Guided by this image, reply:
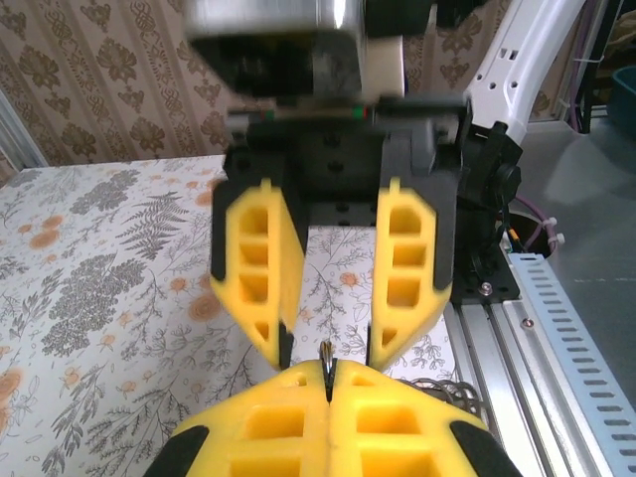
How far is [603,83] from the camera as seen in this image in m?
0.619

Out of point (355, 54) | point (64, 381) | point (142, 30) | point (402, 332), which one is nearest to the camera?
point (355, 54)

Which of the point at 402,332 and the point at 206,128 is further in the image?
the point at 206,128

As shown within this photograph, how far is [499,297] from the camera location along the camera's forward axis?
0.394 meters

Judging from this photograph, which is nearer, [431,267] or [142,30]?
[431,267]

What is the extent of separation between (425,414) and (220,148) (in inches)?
29.24

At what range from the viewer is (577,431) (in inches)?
11.80

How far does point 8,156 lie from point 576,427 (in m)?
0.958

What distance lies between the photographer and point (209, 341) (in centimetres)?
39.5

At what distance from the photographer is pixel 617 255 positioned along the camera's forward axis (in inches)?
16.88

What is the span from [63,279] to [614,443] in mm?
591

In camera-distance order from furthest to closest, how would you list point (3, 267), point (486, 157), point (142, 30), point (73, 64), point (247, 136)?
1. point (73, 64)
2. point (142, 30)
3. point (3, 267)
4. point (486, 157)
5. point (247, 136)

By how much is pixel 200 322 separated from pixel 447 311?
26.1 cm

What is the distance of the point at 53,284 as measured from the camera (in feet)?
1.573

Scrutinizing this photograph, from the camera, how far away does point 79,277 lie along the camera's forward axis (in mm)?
485

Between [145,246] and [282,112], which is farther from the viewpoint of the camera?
[145,246]

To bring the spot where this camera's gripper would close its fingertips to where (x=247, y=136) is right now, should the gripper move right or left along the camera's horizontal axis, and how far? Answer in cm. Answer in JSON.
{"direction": "left", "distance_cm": 2.9}

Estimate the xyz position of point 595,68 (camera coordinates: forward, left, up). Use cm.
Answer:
(59.8, -42.9, 26.7)

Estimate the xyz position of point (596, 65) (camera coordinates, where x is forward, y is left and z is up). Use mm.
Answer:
(596, -429, 271)

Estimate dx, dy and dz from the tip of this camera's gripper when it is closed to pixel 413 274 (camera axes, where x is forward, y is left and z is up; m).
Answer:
(0.032, -0.028, 0.023)

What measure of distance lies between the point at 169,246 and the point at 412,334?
0.454 m

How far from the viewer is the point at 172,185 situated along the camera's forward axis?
63.0cm

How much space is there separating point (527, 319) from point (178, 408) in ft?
1.111

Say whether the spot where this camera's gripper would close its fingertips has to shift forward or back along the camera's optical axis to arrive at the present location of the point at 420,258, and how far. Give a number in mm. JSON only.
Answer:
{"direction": "forward", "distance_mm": 37}

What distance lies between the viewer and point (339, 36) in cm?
9.1

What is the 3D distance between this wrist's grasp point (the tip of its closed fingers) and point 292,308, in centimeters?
6.0

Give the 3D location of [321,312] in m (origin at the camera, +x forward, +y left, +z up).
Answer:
(0.409, 0.000, -0.078)
